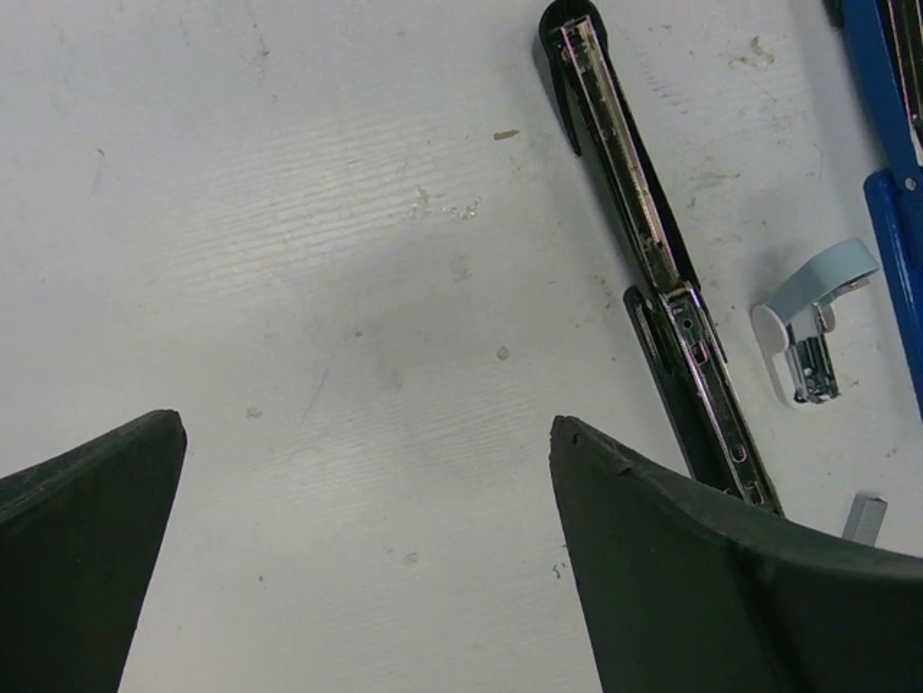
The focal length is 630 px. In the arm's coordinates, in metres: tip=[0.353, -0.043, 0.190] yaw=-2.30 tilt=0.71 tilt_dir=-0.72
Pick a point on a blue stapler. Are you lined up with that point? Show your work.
Blue stapler: pixel (922, 195)
Going straight down, the gripper lands at: (382, 327)
Error right in the image ~ 0.252 m
Error up in the image ~ 0.067 m
Image right, in the arm's axes = (cos(yaw), sin(yaw)) = (cos(-2.30), sin(-2.30)) = (-0.666, -0.746)
Image up, in the arm's axes = (-sin(yaw), cos(yaw)) = (0.746, -0.666)
Move = error right * image right + error up * image up = 0.252 * (-0.666, -0.746) + 0.067 * (0.746, -0.666) = (-0.118, -0.233) m
Goal = tip + move = (0.353, -0.043) + (-0.118, -0.233) = (0.235, -0.276) m
Distance to move = sqrt((-0.118)**2 + (-0.233)**2) = 0.261 m
Lined up (within 0.02 m)? 0.261 >= 0.02, so no
